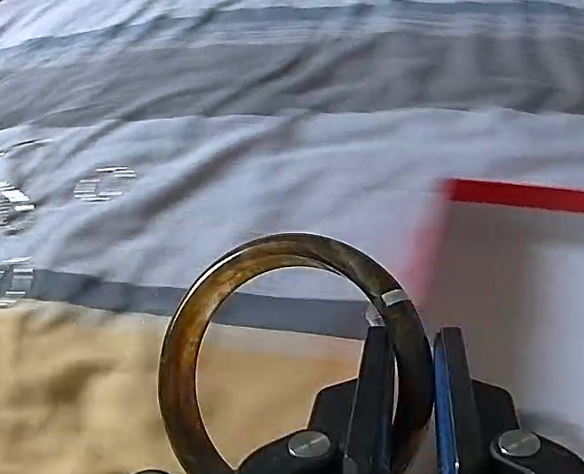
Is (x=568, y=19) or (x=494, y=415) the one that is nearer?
(x=494, y=415)

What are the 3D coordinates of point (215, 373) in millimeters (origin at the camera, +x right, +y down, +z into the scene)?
(-41, 69, 259)

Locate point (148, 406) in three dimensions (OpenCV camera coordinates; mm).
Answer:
(-76, 85, 250)

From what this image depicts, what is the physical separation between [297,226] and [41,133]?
0.321 meters

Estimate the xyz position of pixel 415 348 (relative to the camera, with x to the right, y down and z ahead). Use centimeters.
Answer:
(2.7, 2.5, 11.2)

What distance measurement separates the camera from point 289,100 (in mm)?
435

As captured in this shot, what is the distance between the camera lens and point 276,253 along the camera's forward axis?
132 mm

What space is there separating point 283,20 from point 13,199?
364mm

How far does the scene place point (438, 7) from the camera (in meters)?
0.546

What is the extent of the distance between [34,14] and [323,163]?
82.4 cm

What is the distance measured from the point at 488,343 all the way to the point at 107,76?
1.621 feet

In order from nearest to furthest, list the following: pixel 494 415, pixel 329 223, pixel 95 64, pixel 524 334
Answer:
pixel 494 415 → pixel 524 334 → pixel 329 223 → pixel 95 64

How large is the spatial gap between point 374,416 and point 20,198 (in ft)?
1.352

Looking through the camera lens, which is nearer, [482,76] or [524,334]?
[524,334]

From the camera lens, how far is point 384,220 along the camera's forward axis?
1.031ft

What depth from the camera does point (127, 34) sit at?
64.1 centimetres

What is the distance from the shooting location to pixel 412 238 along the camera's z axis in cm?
29.7

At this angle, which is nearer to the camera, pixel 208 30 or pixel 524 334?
pixel 524 334

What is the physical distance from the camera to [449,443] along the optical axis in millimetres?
79

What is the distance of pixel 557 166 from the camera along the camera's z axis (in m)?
0.308

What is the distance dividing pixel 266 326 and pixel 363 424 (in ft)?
0.635

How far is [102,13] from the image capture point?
749 millimetres

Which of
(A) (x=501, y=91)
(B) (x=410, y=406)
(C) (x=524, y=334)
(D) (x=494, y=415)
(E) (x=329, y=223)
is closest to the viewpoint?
(D) (x=494, y=415)
